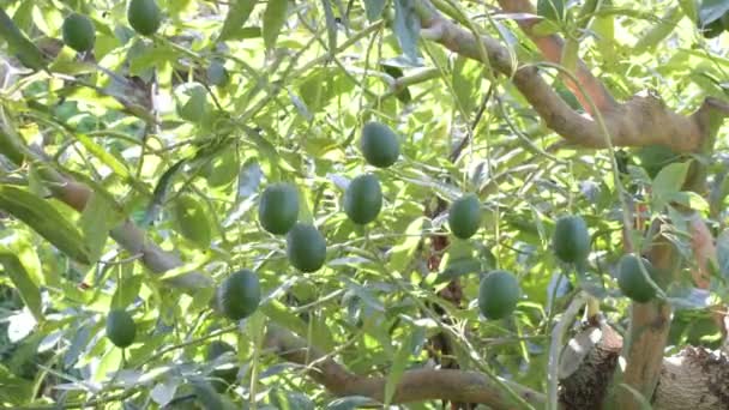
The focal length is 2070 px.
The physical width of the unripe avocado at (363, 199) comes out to 0.06 meters.
